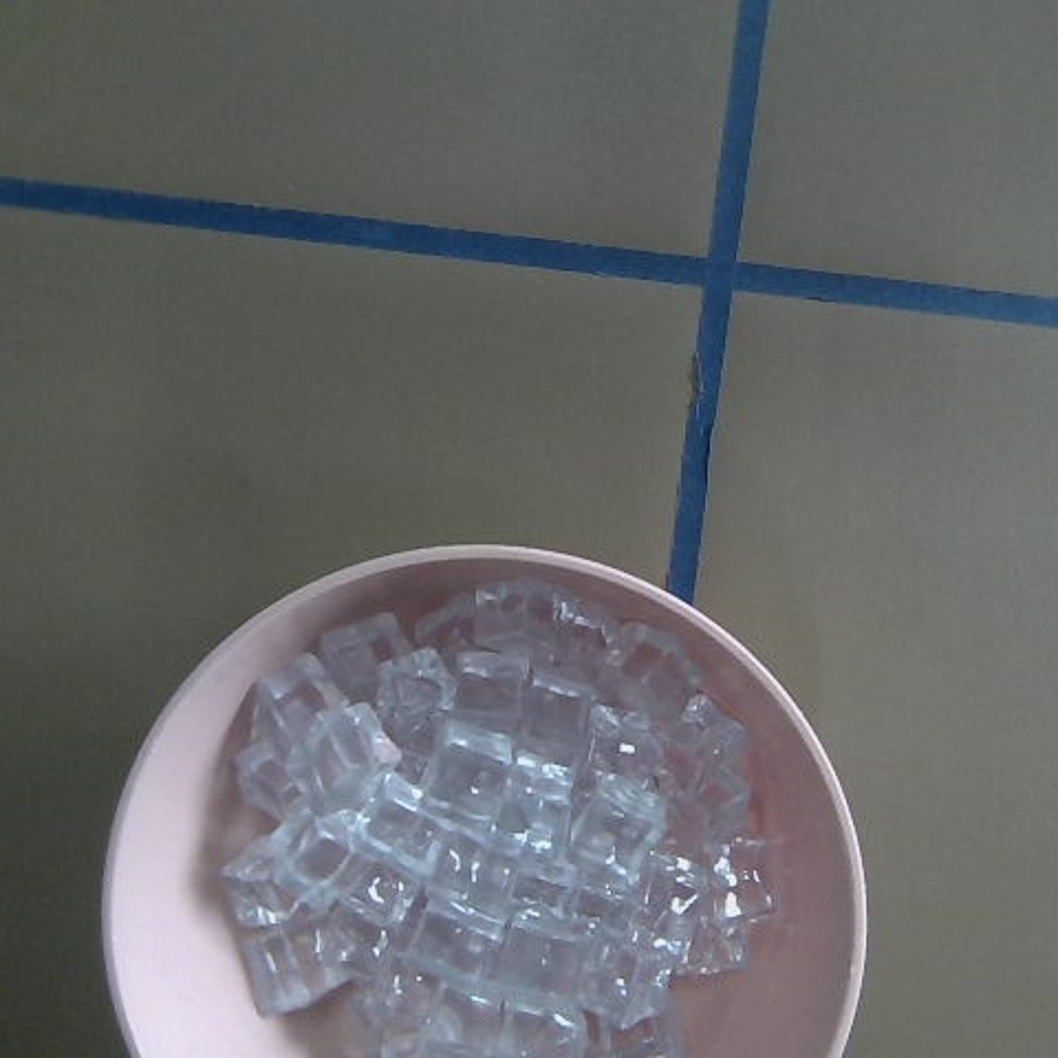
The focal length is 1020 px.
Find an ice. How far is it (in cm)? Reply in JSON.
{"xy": [294, 968], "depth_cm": 31.9}
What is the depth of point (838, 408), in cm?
35.9
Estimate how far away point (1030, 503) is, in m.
0.361
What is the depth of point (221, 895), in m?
0.317
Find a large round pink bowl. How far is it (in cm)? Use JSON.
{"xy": [181, 816], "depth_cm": 29.7}
